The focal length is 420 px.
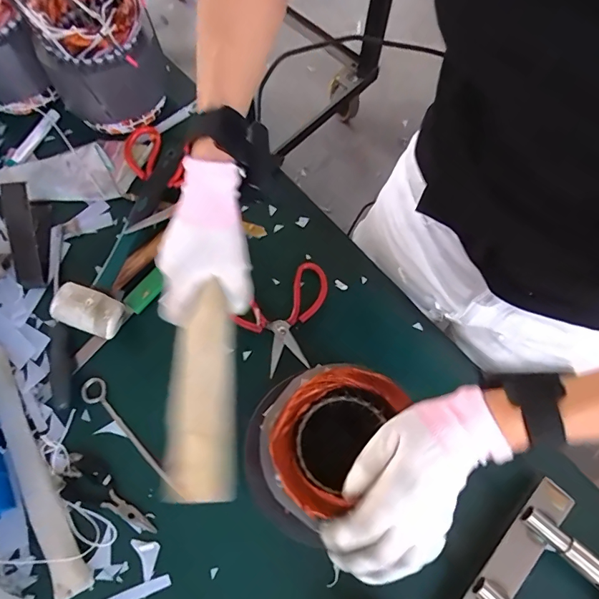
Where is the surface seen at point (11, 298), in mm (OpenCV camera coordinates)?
(-362, 1, 524)

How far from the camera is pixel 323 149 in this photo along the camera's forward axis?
1.553 metres

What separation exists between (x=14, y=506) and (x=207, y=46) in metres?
0.492

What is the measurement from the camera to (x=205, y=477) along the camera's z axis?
11.98 inches

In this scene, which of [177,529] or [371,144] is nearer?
[177,529]

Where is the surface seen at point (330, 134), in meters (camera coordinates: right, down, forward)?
(0.109, -0.576, 1.550)

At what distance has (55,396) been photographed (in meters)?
0.479

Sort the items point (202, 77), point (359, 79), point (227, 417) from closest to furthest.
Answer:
1. point (227, 417)
2. point (202, 77)
3. point (359, 79)

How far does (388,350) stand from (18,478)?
45.1 cm

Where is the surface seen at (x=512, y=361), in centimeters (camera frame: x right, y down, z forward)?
(25.8, 7.7, 49.7)

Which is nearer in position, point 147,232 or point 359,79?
point 147,232

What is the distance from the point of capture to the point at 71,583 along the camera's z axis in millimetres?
393

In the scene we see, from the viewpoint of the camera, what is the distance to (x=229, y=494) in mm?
303

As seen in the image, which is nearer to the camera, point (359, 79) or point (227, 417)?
point (227, 417)

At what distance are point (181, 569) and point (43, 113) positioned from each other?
0.641m

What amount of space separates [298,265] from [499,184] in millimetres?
278

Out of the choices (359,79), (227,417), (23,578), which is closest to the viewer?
(227,417)

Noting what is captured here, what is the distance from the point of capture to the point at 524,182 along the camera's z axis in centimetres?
32.9

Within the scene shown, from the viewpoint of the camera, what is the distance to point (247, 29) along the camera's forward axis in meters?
0.361

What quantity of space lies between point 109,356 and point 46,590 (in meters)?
0.257

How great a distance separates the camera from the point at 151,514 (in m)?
0.437

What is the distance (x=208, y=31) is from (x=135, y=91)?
10.68 inches

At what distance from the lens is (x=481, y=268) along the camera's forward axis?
39.7 cm
